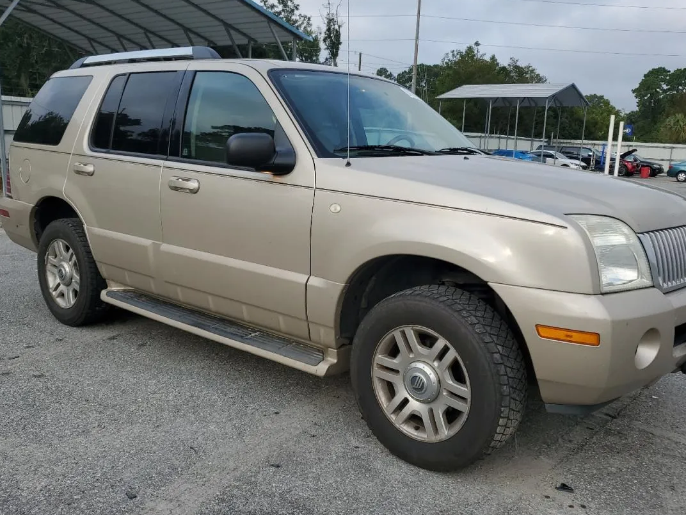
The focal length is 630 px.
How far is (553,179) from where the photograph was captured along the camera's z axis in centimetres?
313

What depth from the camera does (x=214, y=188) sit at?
3658mm

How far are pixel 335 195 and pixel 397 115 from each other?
3.77 ft

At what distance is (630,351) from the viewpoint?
250 centimetres

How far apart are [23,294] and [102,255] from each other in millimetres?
1917

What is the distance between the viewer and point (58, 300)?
16.4 feet

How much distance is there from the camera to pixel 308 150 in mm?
3297

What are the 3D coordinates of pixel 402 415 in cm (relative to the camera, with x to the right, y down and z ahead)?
(28, 74, 297)

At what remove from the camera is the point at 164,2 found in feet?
39.8

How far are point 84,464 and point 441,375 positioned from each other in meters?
1.70

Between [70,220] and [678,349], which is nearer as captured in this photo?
[678,349]

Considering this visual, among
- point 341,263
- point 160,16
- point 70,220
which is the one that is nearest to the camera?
point 341,263

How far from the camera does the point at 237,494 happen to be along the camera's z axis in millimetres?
2730

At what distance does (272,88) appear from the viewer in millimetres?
3519

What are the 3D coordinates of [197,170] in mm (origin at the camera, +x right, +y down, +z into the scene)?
(-868, -517, 3788)

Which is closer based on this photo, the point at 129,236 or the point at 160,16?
the point at 129,236

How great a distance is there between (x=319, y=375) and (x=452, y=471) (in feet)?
2.64

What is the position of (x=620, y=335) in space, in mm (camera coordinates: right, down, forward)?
(1088, 305, 2448)

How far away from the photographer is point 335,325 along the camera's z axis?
3224 millimetres

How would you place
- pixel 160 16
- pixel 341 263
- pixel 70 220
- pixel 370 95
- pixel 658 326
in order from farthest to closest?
pixel 160 16, pixel 70 220, pixel 370 95, pixel 341 263, pixel 658 326

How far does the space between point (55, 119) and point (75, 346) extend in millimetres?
1759

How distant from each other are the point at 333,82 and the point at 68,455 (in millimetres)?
2511

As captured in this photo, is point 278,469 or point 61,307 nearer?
point 278,469
